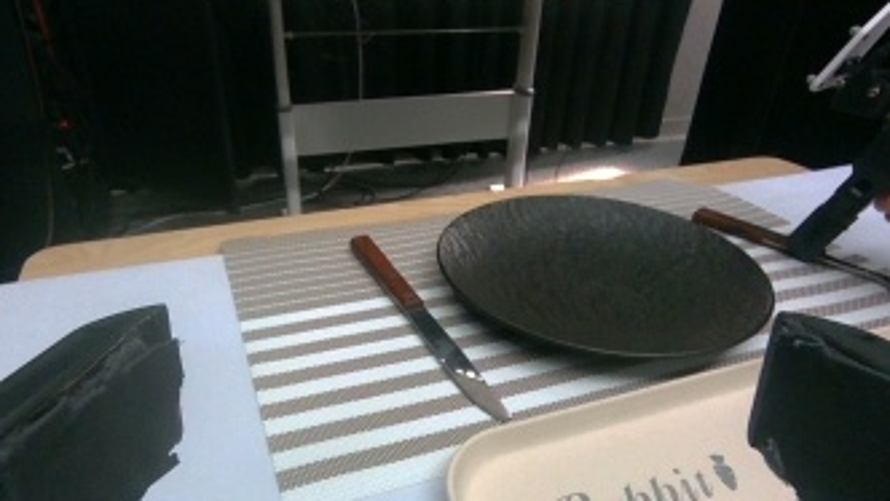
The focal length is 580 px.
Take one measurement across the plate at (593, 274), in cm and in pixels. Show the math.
Physical size ≈ 20.2 cm
Edge pixels: (436, 255), (772, 297)
Size in pixels = √((772 - 436)² + (297 - 255)²) = 339 px
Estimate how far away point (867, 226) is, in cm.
48.2
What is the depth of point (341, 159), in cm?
224.3
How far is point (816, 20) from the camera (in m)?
1.265
